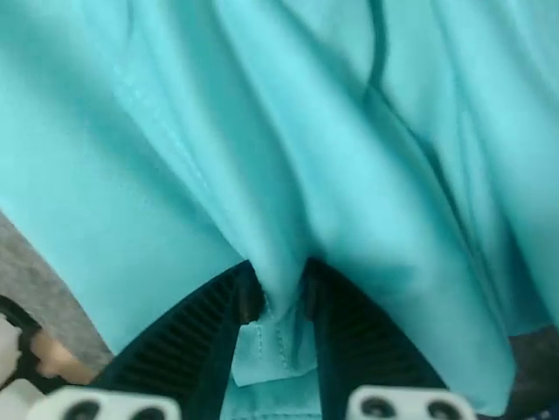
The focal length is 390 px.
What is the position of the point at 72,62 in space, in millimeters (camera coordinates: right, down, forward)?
(-58, -40, 107)

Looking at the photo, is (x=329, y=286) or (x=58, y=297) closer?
(x=329, y=286)

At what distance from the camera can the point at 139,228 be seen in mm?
118

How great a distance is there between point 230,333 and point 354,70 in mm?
75

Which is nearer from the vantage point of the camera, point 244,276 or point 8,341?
point 244,276

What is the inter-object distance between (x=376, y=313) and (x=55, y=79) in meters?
0.106

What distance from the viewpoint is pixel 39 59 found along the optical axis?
10.5 centimetres

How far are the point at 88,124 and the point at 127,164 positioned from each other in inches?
0.58

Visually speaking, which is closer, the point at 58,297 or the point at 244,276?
the point at 244,276

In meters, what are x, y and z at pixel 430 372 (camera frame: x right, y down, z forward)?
(0.030, 0.035, 0.085)

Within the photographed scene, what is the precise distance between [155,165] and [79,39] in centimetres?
3.8

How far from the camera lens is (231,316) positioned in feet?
0.354

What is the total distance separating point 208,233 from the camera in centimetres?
12.0

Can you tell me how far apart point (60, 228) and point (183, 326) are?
5.3 cm

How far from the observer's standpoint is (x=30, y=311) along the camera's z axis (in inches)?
5.76

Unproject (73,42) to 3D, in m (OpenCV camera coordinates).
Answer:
(-0.057, -0.045, 0.105)

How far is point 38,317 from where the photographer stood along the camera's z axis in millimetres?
147

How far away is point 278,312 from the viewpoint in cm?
12.1

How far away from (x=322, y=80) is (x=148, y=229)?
6.7cm

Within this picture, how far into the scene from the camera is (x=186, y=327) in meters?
0.096

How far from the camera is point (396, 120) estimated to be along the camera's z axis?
0.339 ft

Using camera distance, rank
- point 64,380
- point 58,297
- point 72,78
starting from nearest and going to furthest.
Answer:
1. point 72,78
2. point 58,297
3. point 64,380

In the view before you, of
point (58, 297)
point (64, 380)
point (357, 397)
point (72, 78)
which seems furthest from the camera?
point (64, 380)
